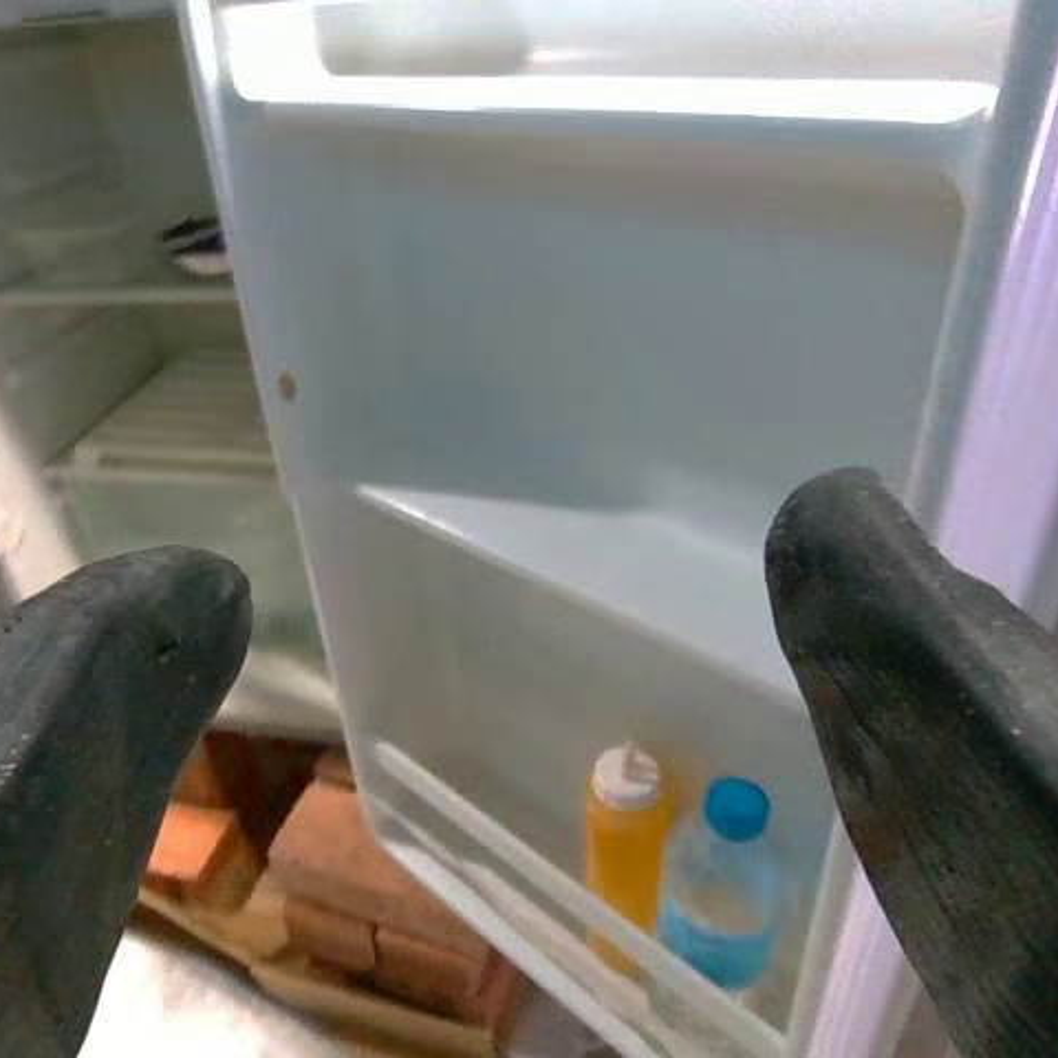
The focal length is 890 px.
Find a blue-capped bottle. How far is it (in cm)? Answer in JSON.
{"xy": [721, 893], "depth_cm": 44.9}
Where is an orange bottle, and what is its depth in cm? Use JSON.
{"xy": [629, 805], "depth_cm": 49.5}
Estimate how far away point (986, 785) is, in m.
0.063
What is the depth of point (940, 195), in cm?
25.7
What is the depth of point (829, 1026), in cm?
41.4
